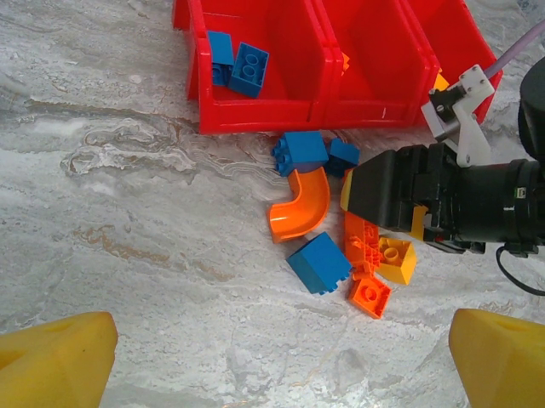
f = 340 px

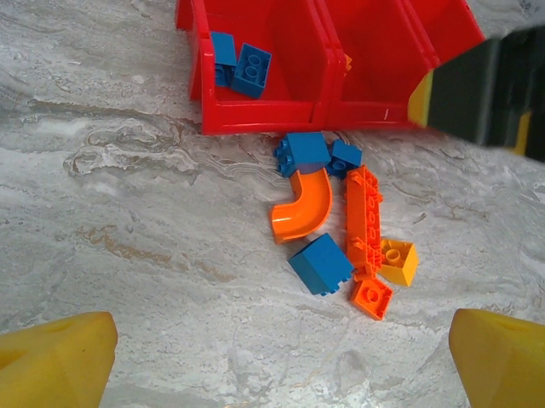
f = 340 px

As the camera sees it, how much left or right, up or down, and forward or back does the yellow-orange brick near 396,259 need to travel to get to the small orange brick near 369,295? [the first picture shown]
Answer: left 3 cm, then down 3 cm, then back 0 cm
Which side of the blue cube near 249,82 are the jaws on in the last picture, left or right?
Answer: right
